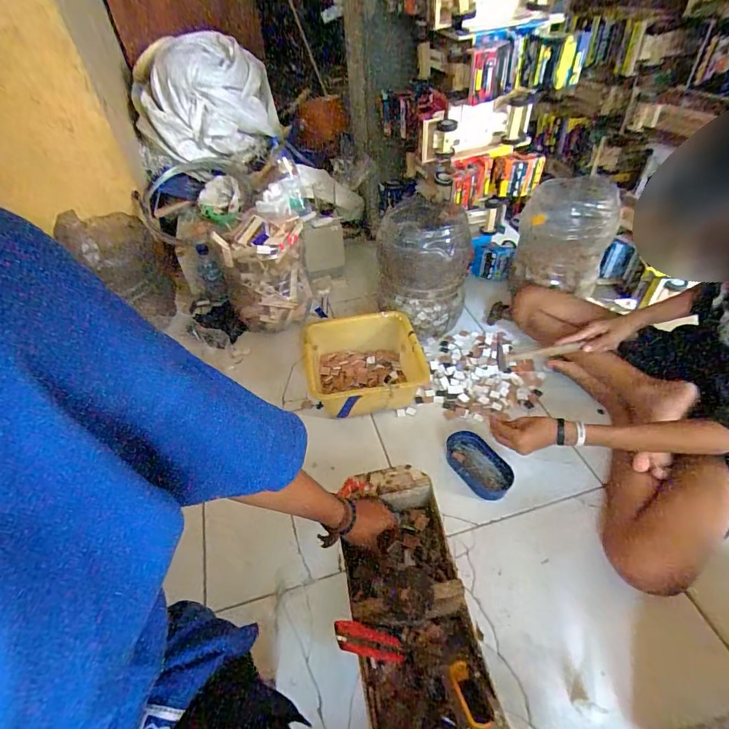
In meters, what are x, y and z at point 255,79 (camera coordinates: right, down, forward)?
(-0.344, -0.899, 1.303)

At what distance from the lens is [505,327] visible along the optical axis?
115.4cm

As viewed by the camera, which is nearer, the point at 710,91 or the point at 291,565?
the point at 291,565

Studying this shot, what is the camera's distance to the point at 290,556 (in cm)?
77.0

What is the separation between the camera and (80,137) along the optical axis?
3.680 feet

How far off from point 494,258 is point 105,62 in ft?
4.303

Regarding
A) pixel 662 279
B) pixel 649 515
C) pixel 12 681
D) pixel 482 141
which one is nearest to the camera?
pixel 12 681

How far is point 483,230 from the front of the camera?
4.235ft

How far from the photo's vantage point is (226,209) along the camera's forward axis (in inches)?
50.22

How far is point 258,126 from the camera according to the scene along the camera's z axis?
131.0 cm

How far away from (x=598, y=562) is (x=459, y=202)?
850mm

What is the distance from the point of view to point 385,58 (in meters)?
1.132

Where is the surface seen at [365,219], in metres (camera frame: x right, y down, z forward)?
(0.003, -0.506, 1.445)

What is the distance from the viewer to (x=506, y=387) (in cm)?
101.4

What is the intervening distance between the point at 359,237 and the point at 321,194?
11.23 inches

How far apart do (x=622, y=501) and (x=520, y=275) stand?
25.22 inches

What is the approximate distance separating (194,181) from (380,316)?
0.828 m

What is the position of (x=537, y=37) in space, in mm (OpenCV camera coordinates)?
(379, -716, 904)

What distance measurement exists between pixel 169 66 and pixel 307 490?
4.323 feet

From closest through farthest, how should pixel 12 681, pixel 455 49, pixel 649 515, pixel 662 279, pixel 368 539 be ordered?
pixel 12 681
pixel 368 539
pixel 649 515
pixel 455 49
pixel 662 279

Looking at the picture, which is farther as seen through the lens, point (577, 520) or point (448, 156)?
point (448, 156)

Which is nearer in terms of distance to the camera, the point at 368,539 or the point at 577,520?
the point at 368,539

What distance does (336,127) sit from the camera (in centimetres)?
138.9
